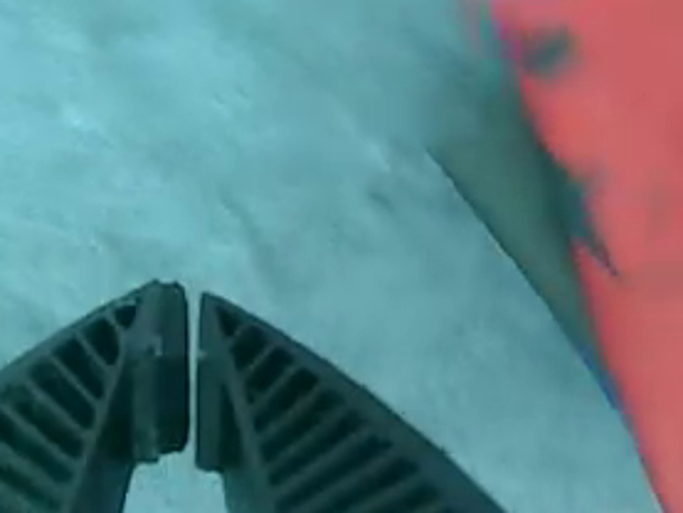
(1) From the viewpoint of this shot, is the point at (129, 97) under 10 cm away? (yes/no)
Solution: No
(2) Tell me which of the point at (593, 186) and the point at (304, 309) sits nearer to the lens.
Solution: point at (593, 186)
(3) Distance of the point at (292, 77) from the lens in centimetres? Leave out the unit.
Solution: 23.2
